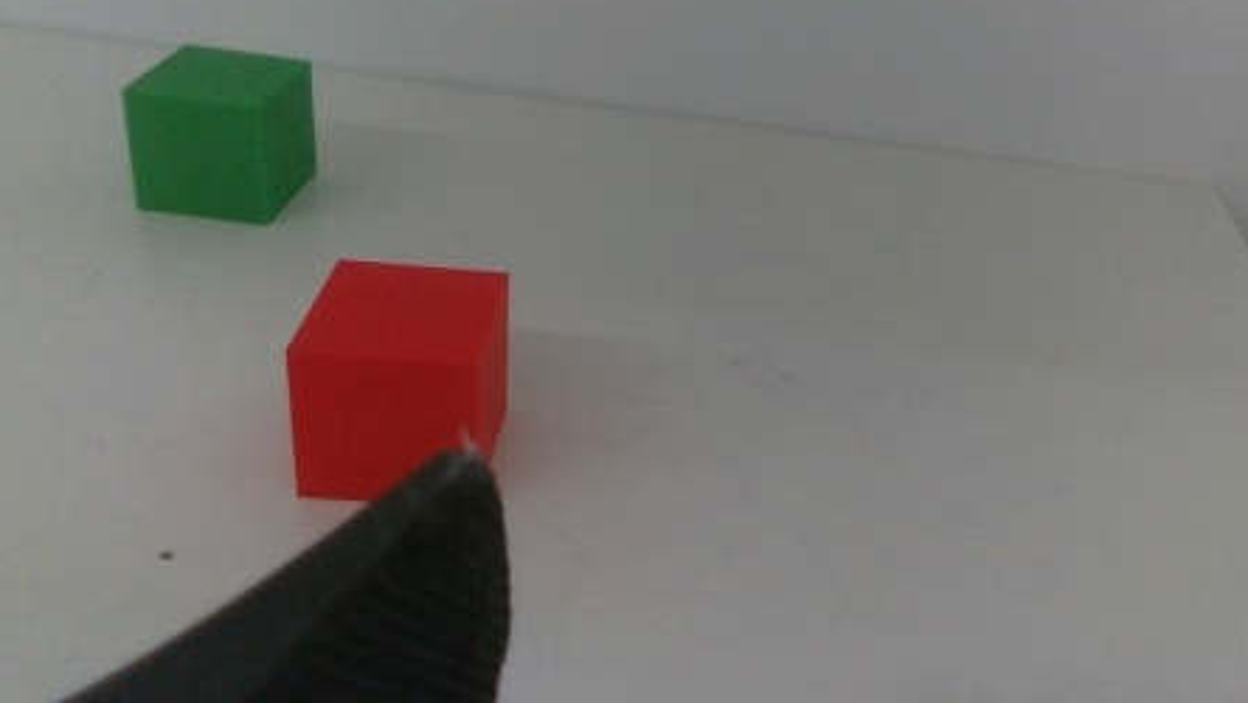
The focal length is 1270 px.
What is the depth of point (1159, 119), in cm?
65.5
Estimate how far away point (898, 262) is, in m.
0.54
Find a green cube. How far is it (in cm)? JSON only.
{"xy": [220, 116], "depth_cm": 48.4}
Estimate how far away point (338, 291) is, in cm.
37.2
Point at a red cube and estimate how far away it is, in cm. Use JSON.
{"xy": [394, 352], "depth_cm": 34.8}
